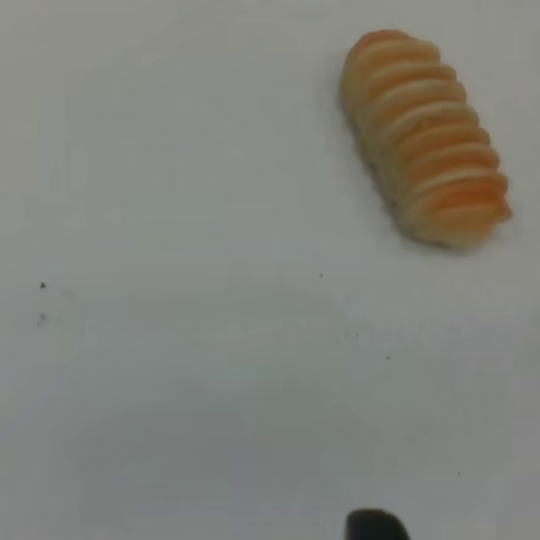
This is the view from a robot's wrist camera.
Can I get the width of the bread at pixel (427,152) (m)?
0.063 m
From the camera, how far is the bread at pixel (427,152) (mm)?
489 mm
